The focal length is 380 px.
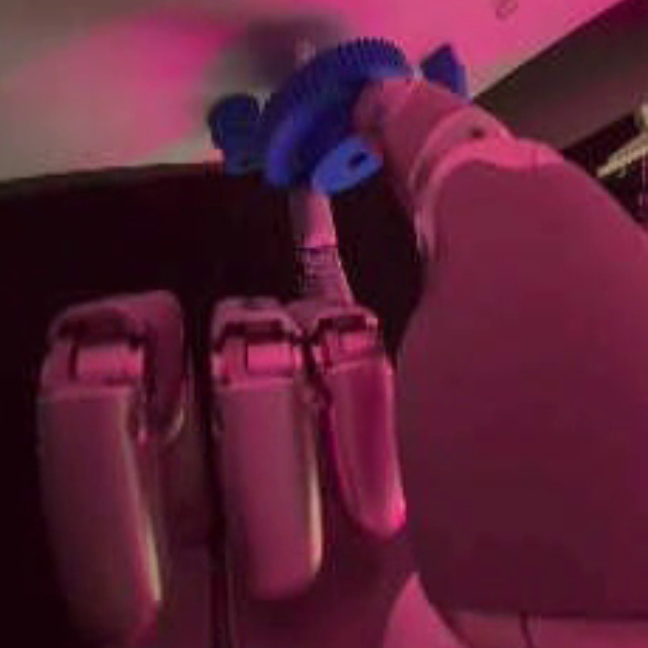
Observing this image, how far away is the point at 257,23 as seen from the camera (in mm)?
108

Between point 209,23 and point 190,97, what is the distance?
0.035m

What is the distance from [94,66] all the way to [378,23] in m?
0.101

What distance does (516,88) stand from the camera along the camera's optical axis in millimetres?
221

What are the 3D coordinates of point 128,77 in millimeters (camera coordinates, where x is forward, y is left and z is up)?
(108, 68, 61)

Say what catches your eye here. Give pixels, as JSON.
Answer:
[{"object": "gear", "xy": [328, 108]}]

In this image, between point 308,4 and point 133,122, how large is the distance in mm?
76

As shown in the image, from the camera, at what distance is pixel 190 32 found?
10.1 cm

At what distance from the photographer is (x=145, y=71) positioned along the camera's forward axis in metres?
0.109

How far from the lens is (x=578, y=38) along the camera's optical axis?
16.7 centimetres

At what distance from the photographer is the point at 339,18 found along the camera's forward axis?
11.7cm

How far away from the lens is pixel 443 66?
15.3 centimetres

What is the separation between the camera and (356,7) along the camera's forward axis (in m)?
0.113

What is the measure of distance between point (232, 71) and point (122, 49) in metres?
0.043

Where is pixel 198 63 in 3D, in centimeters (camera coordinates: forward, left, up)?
(11.6, 4.6, 6.9)
